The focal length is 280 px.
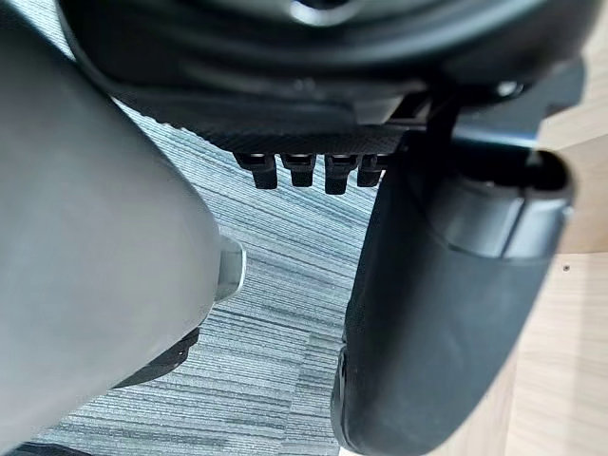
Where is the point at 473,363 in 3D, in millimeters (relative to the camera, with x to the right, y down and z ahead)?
(31, 24, 57)

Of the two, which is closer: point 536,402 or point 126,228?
point 126,228

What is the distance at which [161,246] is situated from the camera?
0.08 metres

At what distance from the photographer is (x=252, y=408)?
47.6 cm

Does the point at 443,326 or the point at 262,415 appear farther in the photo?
the point at 262,415

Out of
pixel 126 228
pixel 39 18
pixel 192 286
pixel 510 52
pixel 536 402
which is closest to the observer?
pixel 510 52

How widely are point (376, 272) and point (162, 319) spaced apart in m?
0.07

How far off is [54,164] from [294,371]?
20.65 inches

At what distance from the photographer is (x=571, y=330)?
514 mm

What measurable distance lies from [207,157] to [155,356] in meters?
0.45

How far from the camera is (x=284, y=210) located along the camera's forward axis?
533mm

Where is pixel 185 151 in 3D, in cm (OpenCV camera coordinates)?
(-21.7, -14.8, 47.2)

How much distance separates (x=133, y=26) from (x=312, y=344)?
53.6cm

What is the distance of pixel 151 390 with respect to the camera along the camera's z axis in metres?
0.42

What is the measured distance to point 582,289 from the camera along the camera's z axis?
515 millimetres

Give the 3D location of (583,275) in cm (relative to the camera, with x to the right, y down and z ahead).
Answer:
(48.9, 6.3, 51.9)

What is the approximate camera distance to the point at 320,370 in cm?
53.1

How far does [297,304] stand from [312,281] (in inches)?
1.98

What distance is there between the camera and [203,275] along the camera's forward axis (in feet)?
0.38

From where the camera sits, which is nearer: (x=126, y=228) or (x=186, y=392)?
(x=126, y=228)

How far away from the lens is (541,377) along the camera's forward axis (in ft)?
1.76

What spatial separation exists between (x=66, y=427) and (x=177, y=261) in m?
0.48

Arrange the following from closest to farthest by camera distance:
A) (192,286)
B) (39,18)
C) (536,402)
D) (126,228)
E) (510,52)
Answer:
(510,52) → (126,228) → (192,286) → (39,18) → (536,402)
